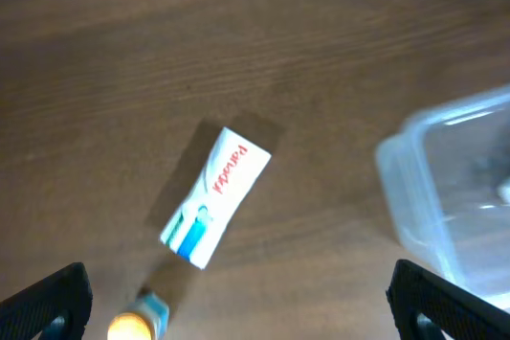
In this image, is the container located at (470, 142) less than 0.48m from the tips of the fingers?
yes
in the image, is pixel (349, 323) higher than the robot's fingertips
no
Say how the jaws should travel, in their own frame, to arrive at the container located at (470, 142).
right 0.217m; down 0.035m; forward 0.205m
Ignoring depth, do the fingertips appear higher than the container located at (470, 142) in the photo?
no
